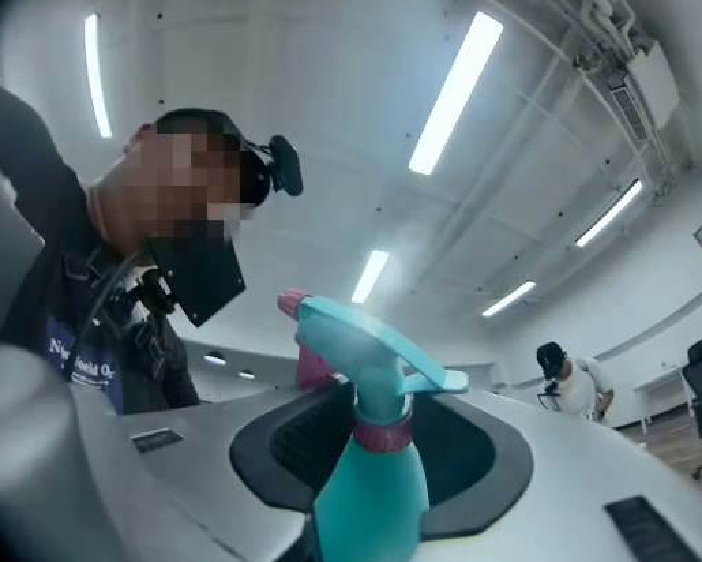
[request] Which one is more distant from the lens: the surface at (x=228, y=310) or the surface at (x=524, y=117)?
[1] the surface at (x=228, y=310)
[2] the surface at (x=524, y=117)
[reply] 1
[request] What distance is the surface at (x=270, y=332) from the camera at?
[1] 1.70 meters
[2] 4.15 meters
[3] 2.65 meters
[reply] 2
[request] Which one is more in the foreground, the surface at (x=380, y=213) or the surface at (x=400, y=308)?
[1] the surface at (x=380, y=213)
[2] the surface at (x=400, y=308)
[reply] 1
[request] What's the distance to the surface at (x=314, y=214) from the camera position?
[1] 2.25 meters
[2] 3.23 meters
[reply] 2
[request] depth of the surface at (x=368, y=209)
[1] 1.44 meters
[2] 2.99 meters
[3] 0.69 meters
[reply] 2
